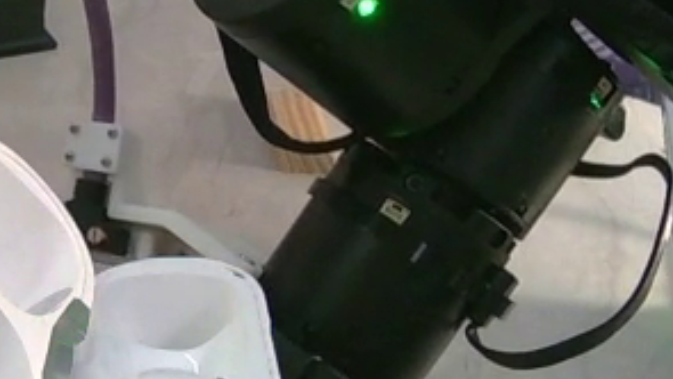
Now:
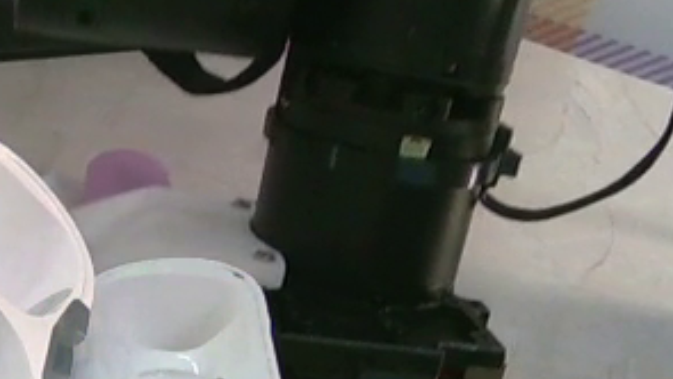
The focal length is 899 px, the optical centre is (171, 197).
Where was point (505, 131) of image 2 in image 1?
moved
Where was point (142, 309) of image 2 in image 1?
moved
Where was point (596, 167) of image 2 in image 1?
hidden
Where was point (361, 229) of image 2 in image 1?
moved
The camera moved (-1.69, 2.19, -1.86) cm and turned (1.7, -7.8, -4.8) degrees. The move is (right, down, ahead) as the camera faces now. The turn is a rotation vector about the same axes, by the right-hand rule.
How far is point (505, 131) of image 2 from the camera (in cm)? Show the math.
Same point in image 1: it moved, so can't triangulate
Depth ≈ 23.1 cm
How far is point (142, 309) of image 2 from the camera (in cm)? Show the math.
Same point in image 1: it moved, so can't triangulate
Depth ≈ 10.0 cm
